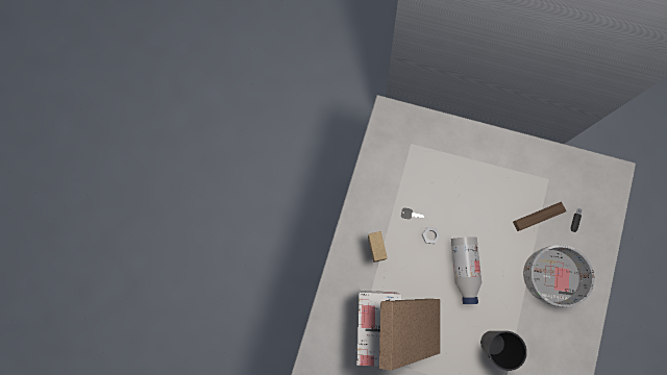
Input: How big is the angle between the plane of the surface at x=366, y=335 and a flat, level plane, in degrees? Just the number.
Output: 0
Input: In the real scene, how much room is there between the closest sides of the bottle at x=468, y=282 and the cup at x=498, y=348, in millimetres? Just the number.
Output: 56
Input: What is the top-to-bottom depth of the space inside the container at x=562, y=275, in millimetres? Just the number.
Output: 48
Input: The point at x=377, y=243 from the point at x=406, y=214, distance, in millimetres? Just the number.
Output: 128
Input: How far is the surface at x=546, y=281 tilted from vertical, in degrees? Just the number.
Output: 90
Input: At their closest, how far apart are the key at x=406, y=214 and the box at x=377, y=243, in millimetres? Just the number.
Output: 60
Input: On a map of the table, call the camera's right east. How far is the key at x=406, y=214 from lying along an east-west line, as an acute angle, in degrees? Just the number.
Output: 13
